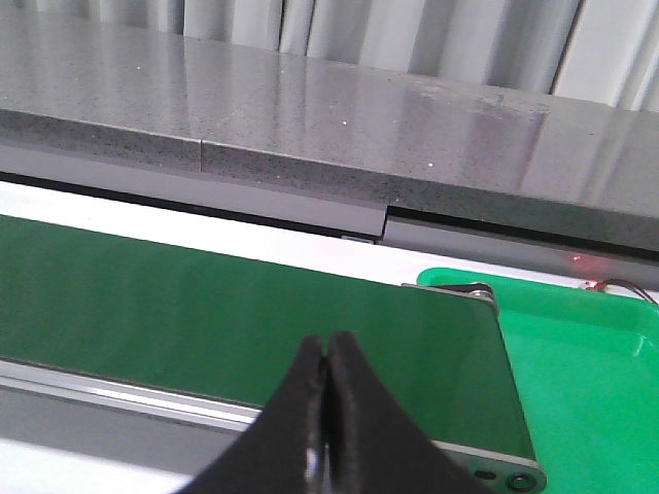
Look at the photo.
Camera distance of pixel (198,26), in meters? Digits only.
1.132
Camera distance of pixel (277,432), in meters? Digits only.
0.074
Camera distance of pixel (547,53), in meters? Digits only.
1.097
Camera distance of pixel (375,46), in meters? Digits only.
1.130
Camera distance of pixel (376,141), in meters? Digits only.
0.662
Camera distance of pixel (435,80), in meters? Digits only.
1.090
